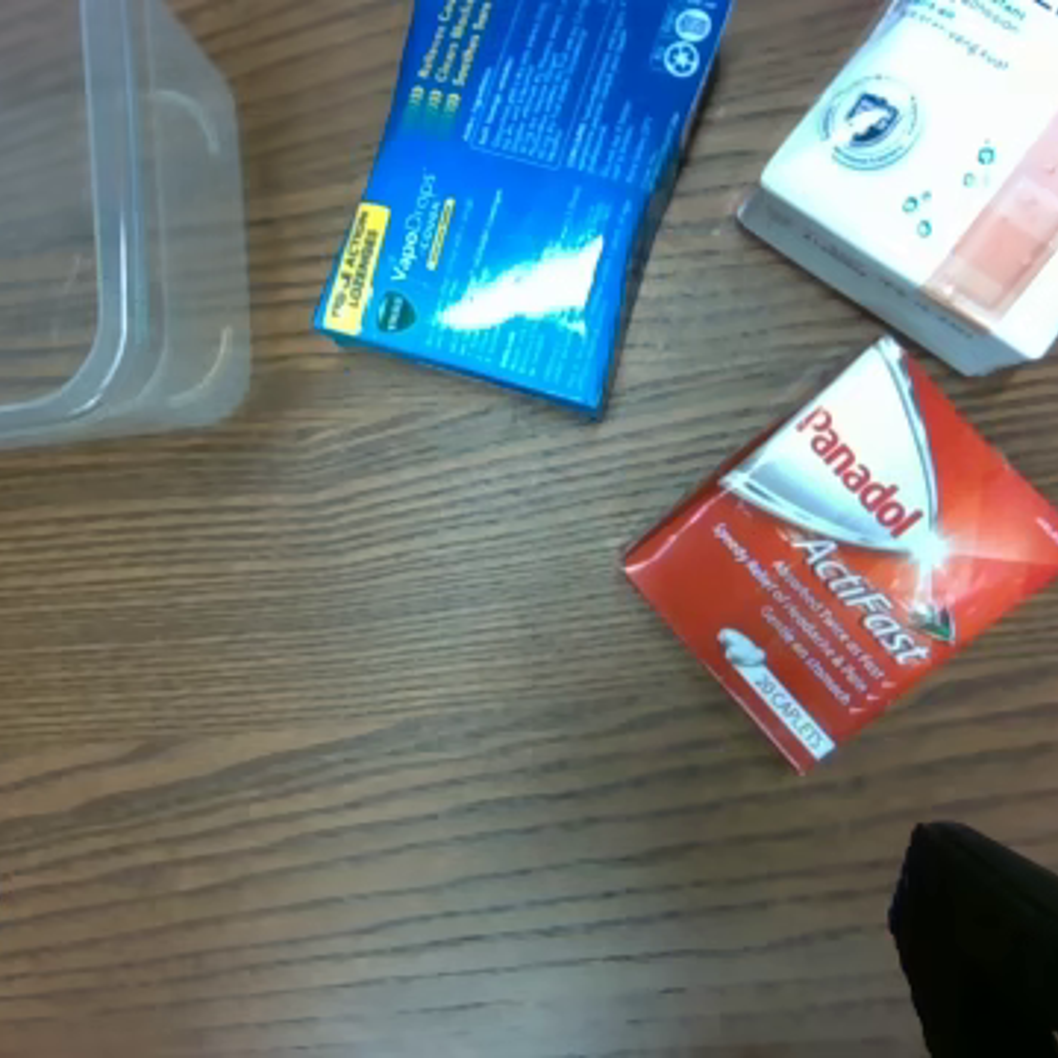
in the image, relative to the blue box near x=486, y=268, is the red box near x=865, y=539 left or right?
right
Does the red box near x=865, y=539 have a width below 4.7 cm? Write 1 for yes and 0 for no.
0
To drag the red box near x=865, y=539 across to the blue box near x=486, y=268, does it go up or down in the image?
up
